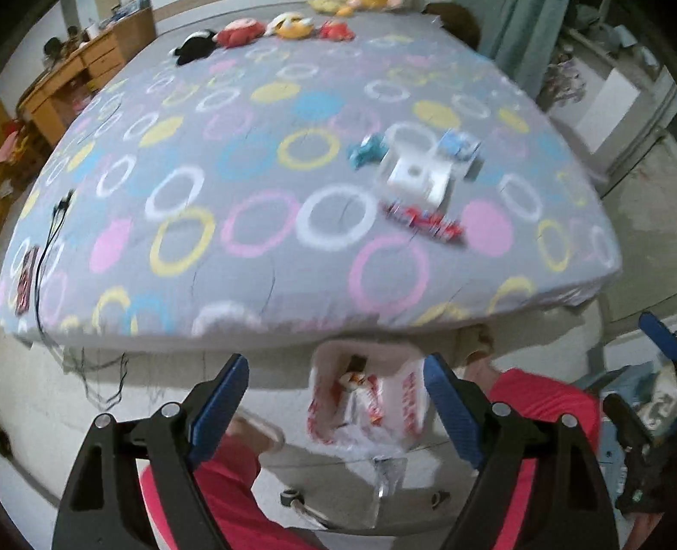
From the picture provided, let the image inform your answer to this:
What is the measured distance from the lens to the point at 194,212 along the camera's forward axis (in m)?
0.334

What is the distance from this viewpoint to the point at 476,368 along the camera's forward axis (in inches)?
24.33

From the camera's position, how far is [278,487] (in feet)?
1.795

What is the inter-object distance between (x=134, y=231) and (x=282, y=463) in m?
0.666

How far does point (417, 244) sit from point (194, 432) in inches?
12.40

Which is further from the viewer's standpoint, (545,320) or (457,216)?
(545,320)

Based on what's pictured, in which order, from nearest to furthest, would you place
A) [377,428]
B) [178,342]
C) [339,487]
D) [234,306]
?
[234,306] → [178,342] → [377,428] → [339,487]

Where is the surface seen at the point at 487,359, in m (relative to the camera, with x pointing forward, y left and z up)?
(0.612, -0.409, -0.225)

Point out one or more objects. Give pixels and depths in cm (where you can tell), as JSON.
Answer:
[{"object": "red wrapper", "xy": [424, 223], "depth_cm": 31.6}, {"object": "white box", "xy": [418, 178], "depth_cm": 34.7}, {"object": "blue-white packet", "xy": [459, 147], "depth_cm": 36.4}, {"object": "black cable", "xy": [51, 229]}, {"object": "teal wrapper", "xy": [365, 151], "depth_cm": 36.5}, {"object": "bed", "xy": [252, 203], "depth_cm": 34.1}]

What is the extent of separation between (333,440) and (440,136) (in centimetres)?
62.3

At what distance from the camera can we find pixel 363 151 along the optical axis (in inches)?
14.42

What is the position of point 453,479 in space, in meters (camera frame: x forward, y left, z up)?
(0.564, -0.356, -0.617)

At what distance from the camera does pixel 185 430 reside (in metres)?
0.062

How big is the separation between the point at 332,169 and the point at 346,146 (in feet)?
0.205

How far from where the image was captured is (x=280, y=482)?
55.5cm

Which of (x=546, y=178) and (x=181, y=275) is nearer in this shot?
(x=181, y=275)

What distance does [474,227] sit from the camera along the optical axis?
0.346 m

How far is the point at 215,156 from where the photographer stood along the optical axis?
381 mm
